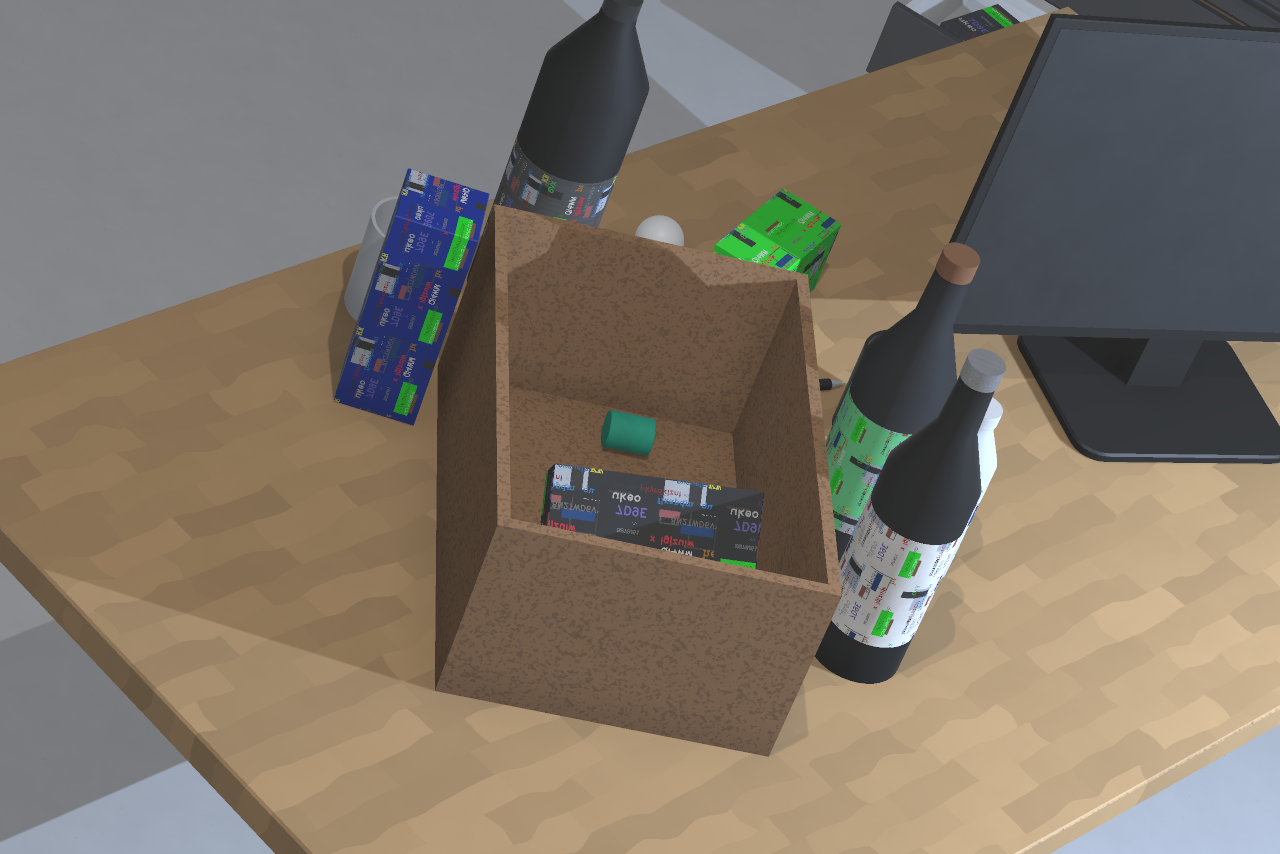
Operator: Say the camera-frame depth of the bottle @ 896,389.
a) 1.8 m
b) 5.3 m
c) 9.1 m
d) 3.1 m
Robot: d
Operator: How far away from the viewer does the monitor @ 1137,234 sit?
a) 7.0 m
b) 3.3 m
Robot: b
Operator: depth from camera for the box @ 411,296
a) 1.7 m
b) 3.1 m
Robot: b
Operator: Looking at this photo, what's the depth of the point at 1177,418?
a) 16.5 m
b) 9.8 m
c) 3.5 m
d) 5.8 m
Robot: c
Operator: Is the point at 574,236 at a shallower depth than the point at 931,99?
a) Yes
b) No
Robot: a
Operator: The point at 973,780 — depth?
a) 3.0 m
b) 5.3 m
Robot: a
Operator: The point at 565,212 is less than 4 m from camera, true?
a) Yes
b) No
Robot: a
